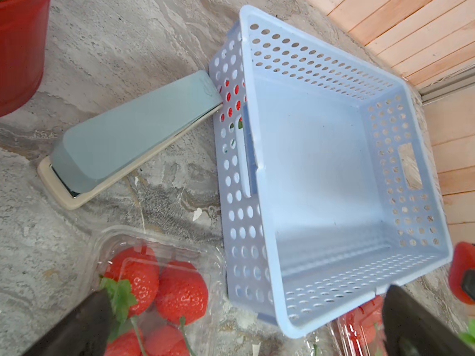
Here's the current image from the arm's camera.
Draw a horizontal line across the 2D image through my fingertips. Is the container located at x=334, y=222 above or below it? The container located at x=334, y=222 appears above the fingertips in the 2D image.
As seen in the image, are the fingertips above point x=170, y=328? Yes.
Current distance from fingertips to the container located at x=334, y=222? 302 mm, roughly.
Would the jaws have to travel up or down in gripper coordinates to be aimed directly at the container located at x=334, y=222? Move the gripper down.
